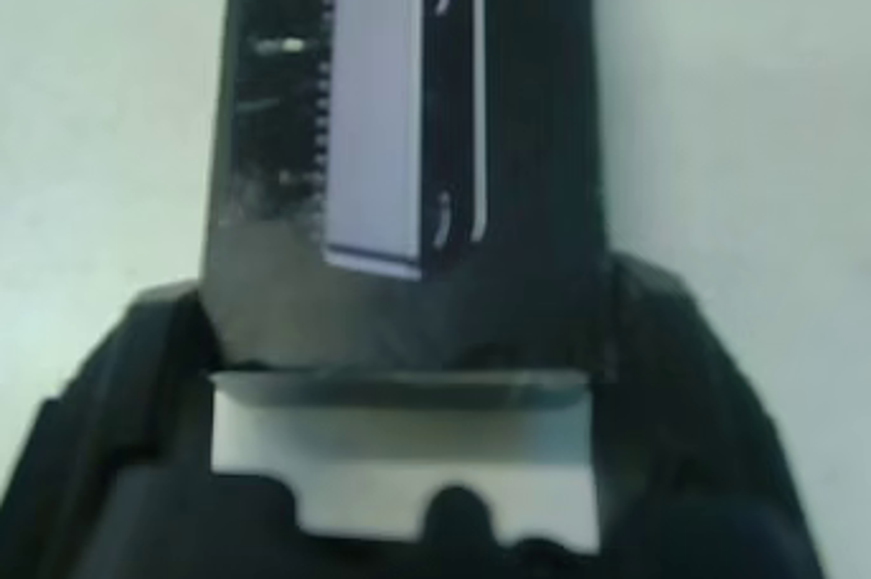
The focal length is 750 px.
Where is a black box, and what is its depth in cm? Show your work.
Position in the image: (410, 217)
Edge pixels: (224, 55), (592, 55)
Size in the image = 592 - 224 = 368 px
True size: about 5.5 cm
Distance from the camera = focal length * true size / size in the image = 750 * 5.5 / 368 = 11.2 cm
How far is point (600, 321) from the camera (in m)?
0.098
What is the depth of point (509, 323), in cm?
9.9
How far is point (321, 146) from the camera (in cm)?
10.9
